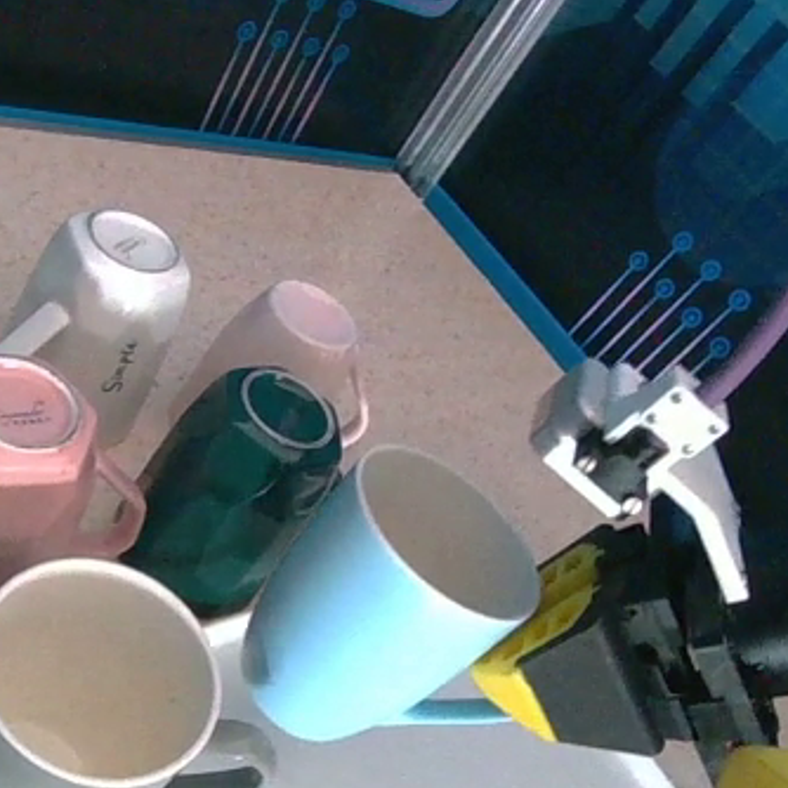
If a robot used the light blue mug at pixel (409, 574)'s position as its estimate of where the white mug at pixel (88, 692) is, which way would that estimate be off in the image, left or right? right
If I tell you to grab whichever is farther left in the image, which do you take, the white mug at pixel (88, 692) or the light blue mug at pixel (409, 574)? the white mug
